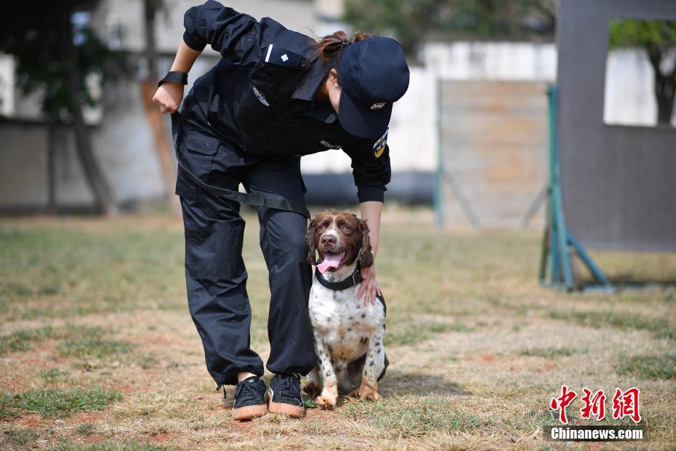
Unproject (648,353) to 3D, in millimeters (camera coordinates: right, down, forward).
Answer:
(1957, 808, 9805)

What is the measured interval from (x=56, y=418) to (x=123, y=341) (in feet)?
10.4

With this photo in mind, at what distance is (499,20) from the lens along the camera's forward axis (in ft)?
178

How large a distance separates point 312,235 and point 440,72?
29.1 m

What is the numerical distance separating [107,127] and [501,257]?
1546 cm

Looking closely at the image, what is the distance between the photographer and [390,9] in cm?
5669

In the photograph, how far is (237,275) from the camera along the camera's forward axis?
7879mm

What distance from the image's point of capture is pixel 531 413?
7363mm

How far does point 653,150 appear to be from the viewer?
15195 mm

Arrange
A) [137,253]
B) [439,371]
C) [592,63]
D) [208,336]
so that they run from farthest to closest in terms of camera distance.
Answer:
1. [137,253]
2. [592,63]
3. [439,371]
4. [208,336]

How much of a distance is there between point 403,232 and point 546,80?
22.4ft

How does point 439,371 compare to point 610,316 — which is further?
point 610,316

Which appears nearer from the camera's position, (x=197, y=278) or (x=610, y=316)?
(x=197, y=278)

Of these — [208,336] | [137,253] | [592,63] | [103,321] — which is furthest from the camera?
[137,253]

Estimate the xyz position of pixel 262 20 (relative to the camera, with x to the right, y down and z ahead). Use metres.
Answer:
(-0.35, -0.94, 7.16)

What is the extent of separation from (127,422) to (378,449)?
146 cm

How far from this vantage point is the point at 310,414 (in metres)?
7.59

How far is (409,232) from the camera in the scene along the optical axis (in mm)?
24719

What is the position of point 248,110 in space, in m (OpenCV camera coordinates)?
(-0.41, -0.53, 7.20)

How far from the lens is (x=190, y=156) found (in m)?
7.82

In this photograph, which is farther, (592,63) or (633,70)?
(633,70)

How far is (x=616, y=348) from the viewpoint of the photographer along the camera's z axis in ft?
33.5

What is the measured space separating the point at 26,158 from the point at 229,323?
2372cm
